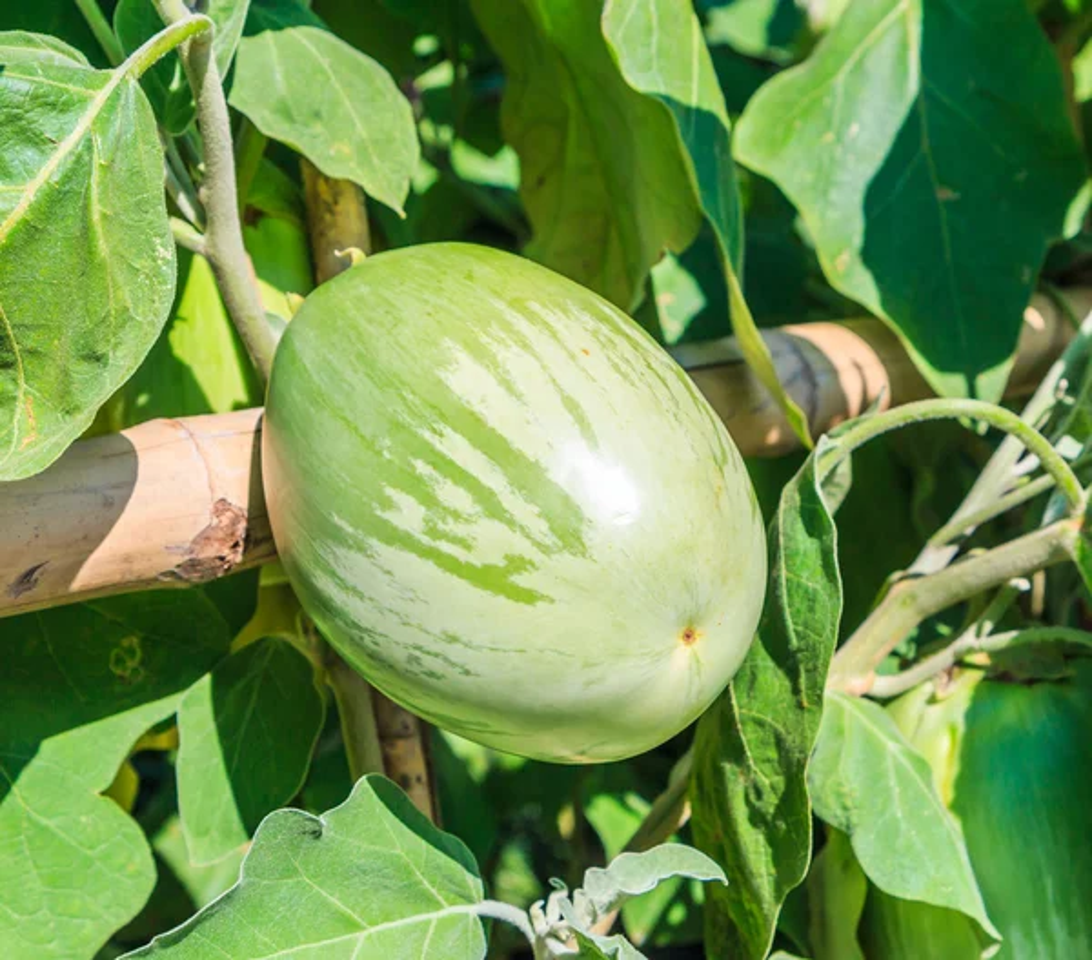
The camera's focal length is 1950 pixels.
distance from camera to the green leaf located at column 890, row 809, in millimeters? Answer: around 454 mm
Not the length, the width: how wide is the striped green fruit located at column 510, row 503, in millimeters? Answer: around 86 mm
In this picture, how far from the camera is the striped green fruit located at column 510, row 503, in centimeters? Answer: around 37.6 cm
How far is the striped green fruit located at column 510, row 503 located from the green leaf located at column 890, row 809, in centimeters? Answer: around 13.8 cm
